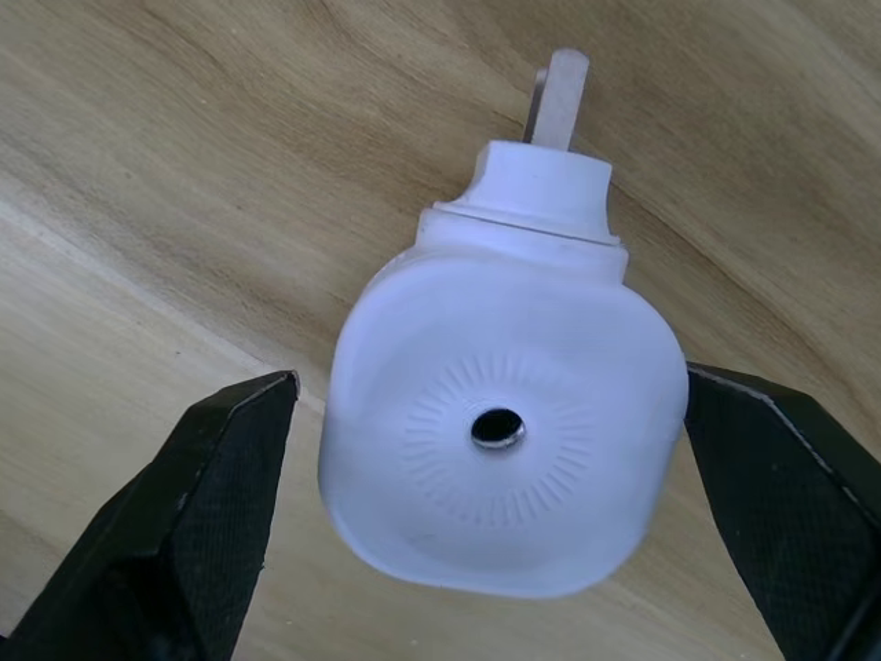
The mosquito repellent heater sits 3.4 inches from the camera.
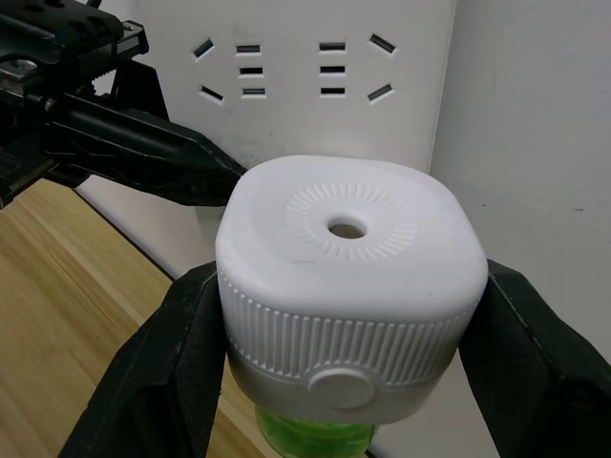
The mosquito repellent heater sits 2.6 inches from the camera.
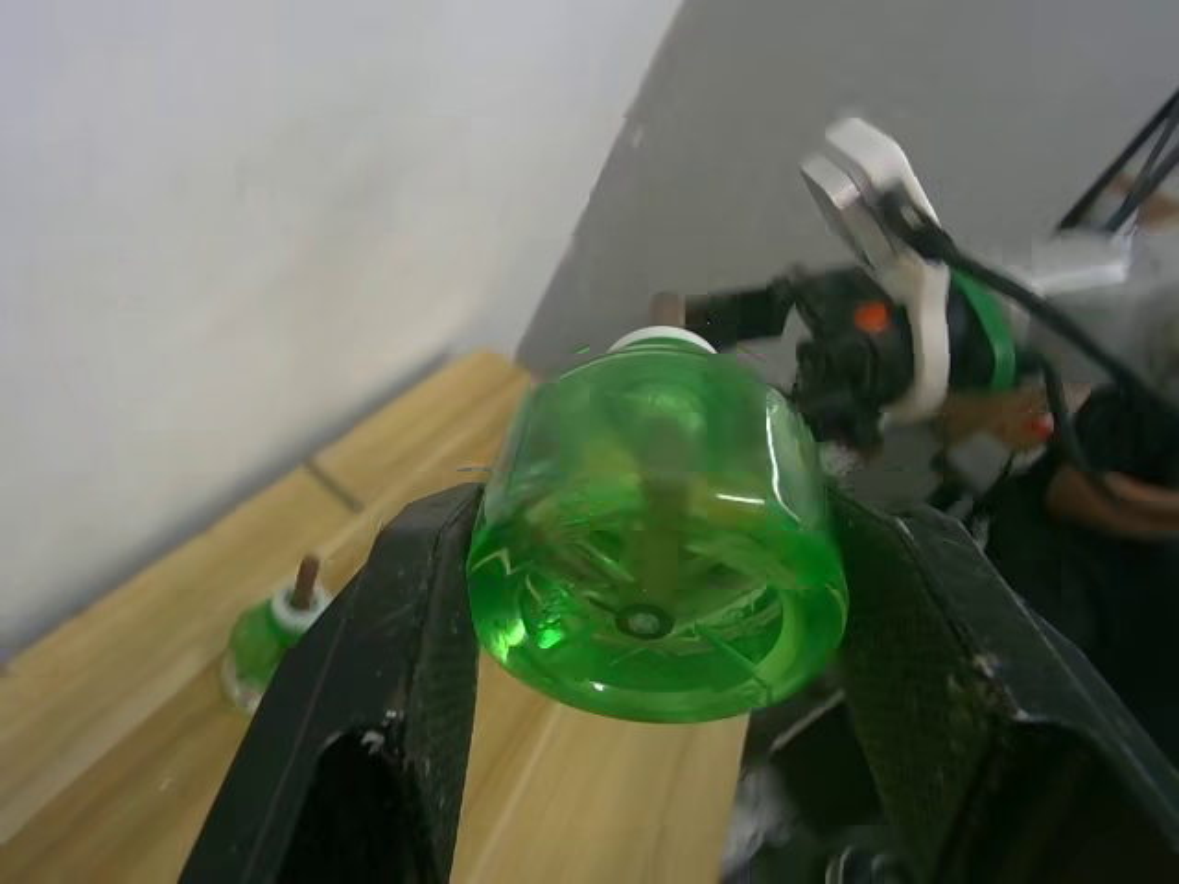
The bottle sits 3.2 inches from the camera.
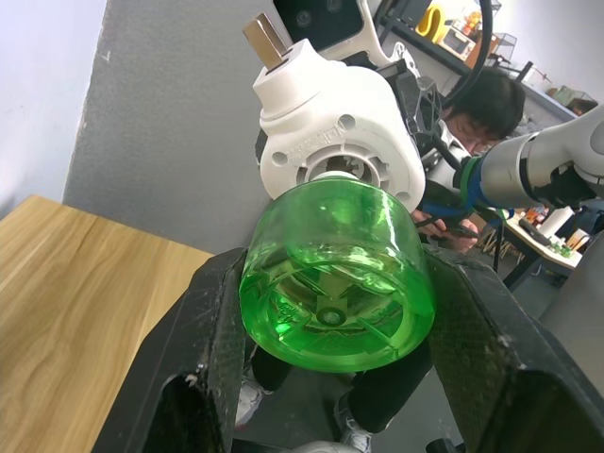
The bottle sits 3.1 inches from the camera.
